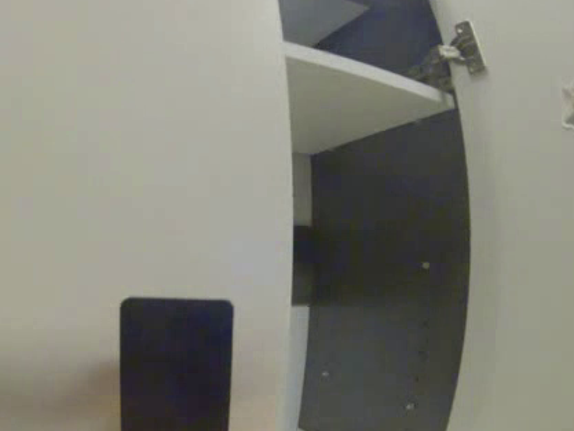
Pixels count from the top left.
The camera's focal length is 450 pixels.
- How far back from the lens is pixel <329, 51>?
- 56.2 cm or so.
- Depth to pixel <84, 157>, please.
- Somewhere near 16.1 cm.
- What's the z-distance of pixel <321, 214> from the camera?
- Close to 58.5 cm.
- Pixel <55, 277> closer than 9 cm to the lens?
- No.
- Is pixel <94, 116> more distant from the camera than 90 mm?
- Yes.
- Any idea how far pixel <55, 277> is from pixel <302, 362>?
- Around 49.1 cm, point to point.
